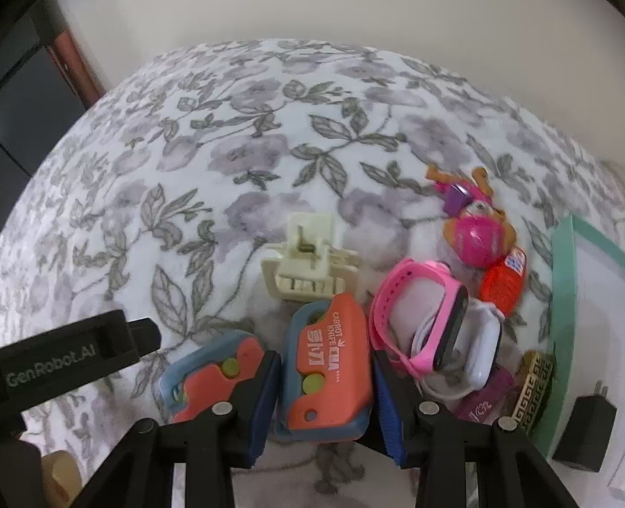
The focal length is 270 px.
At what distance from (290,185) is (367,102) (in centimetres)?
13.4

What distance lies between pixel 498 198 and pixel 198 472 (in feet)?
0.800

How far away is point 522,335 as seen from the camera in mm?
132

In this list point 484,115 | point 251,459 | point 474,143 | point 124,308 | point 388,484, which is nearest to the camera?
point 251,459

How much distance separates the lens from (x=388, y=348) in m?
0.129

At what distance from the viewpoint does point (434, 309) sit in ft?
0.477

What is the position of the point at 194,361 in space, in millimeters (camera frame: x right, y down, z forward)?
(-66, 58, 130)

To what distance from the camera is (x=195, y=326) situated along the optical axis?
15.7 cm

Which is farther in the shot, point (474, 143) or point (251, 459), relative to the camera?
point (474, 143)

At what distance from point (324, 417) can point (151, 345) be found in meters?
0.101

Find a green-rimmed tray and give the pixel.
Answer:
(563, 276)

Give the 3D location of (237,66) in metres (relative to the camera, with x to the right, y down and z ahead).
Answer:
(-0.114, -0.286, 0.323)

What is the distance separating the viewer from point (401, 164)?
200 millimetres

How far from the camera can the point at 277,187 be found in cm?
19.9

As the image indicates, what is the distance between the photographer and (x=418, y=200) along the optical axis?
0.600 ft

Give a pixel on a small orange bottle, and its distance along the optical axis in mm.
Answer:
[503,281], 133 mm

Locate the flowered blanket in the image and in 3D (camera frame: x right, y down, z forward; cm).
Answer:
[238,154], at (-6.5, -9.0, 22.2)

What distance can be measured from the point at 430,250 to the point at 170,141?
0.916 ft

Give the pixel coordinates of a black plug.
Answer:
(587,432)

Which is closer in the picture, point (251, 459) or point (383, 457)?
point (251, 459)

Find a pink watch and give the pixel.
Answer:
(422,316)

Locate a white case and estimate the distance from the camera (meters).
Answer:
(481,351), 0.111 meters

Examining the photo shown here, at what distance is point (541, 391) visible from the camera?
10.2cm
